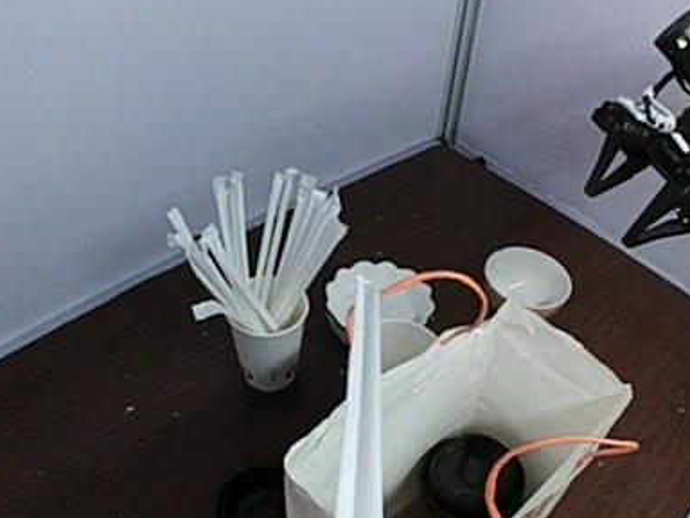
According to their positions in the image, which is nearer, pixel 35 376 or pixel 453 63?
pixel 35 376

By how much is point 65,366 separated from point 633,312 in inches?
30.53

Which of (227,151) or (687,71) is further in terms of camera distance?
(227,151)

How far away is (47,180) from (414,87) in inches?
25.65

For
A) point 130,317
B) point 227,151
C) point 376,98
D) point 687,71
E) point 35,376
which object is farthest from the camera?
point 376,98

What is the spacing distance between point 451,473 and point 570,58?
740 mm

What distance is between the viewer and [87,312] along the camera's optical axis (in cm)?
75.1

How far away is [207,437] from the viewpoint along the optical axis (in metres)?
0.622

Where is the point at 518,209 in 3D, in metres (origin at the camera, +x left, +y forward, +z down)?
(-0.289, 0.981, -0.084)

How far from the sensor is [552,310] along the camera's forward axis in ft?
2.365

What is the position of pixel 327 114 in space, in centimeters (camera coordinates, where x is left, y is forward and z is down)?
(2.7, 93.4, -22.7)

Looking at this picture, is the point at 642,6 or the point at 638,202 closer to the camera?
the point at 642,6

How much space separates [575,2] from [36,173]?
0.822 m

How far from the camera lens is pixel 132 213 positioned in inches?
30.46

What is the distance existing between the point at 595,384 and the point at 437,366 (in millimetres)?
114

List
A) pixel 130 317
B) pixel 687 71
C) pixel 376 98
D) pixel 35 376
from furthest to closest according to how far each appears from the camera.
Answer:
pixel 376 98 → pixel 130 317 → pixel 35 376 → pixel 687 71

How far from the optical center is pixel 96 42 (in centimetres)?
61.5

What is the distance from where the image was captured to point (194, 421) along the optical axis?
63.7 cm

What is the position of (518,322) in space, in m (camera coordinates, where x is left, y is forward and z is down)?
(-0.127, 0.429, 0.046)

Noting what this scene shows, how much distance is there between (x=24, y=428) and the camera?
1.994ft

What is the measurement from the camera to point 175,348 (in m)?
0.716

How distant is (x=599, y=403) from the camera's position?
38.8 cm

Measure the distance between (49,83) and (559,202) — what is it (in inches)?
33.83
